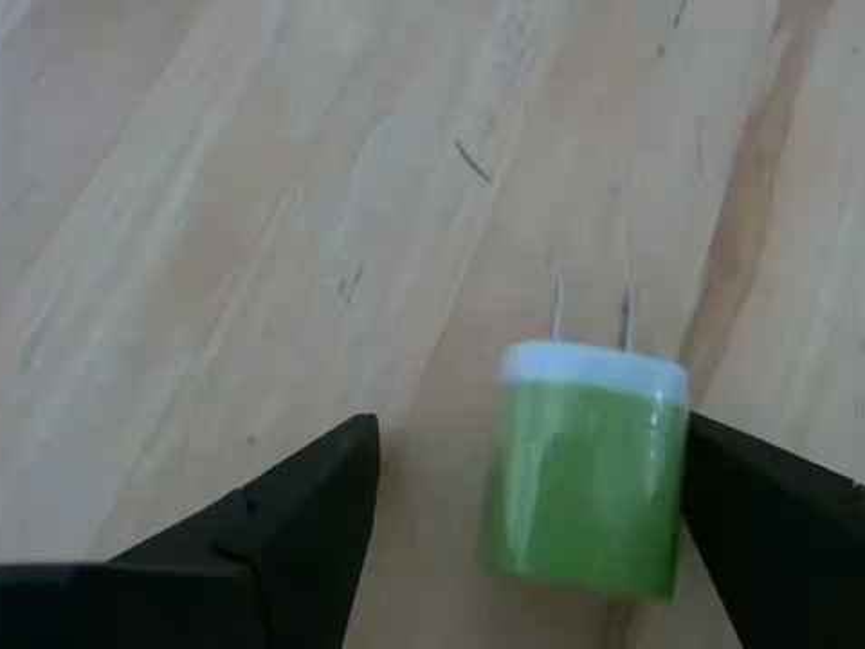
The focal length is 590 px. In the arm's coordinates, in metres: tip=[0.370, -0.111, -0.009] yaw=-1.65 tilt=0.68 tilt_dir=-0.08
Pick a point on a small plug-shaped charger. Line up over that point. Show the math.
Small plug-shaped charger: at (588, 464)
Where the gripper would land: (521, 432)
Offset right in the image: about 0.009 m
Offset up in the image: about -0.008 m
Image right, in the arm's axes = (cos(yaw), sin(yaw)) = (cos(-1.65), sin(-1.65)) = (-0.079, -0.997)
Image up, in the arm's axes = (-sin(yaw), cos(yaw)) = (0.997, -0.079)
Move = offset right * image right + offset up * image up = 0.009 * (-0.079, -0.997) + (-0.008) * (0.997, -0.079) = (-0.009, -0.008) m
New position = tip + move = (0.370, -0.111) + (-0.009, -0.008) = (0.361, -0.119) m
Length of the move = sqrt((-0.009)^2 + (-0.008)^2) = 0.012 m
Lined up before the move (within 0.02 m)? 0.012 < 0.02, so yes
